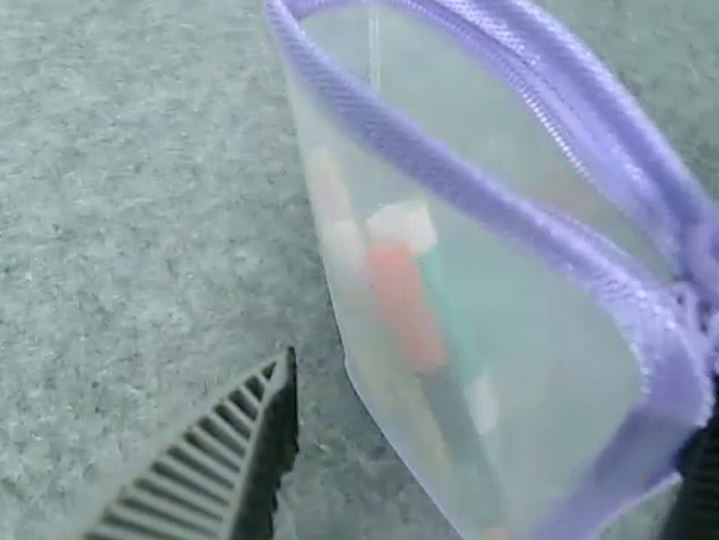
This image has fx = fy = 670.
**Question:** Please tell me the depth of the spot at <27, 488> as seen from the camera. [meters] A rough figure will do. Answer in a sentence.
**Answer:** I'd say 0.29 m.

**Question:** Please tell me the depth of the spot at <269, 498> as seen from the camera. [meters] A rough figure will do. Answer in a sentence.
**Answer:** I'd say 0.10 m.

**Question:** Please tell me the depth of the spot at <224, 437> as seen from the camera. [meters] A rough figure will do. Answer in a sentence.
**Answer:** I'd say 0.10 m.

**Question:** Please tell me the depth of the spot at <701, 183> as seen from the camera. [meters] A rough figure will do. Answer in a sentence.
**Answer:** I'd say 0.38 m.

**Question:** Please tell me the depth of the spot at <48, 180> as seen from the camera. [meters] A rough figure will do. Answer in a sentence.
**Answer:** I'd say 0.34 m.

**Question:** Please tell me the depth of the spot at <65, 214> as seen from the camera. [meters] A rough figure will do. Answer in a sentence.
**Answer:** I'd say 0.34 m.

